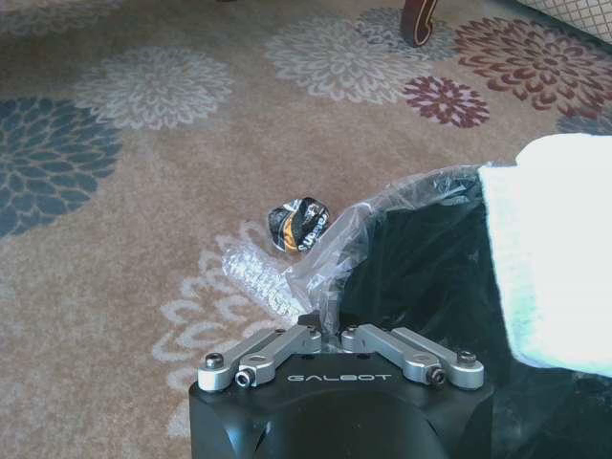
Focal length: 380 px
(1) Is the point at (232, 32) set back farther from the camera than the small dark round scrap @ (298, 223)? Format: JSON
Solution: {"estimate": true}
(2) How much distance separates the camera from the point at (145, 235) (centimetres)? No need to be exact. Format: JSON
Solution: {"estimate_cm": 59}
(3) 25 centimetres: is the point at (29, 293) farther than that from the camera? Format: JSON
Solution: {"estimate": true}
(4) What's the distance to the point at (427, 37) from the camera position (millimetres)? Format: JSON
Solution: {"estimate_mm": 1081}
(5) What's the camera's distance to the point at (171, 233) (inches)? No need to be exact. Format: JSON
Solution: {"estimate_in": 24}
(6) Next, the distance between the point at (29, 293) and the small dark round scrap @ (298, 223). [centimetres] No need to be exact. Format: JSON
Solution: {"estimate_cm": 39}
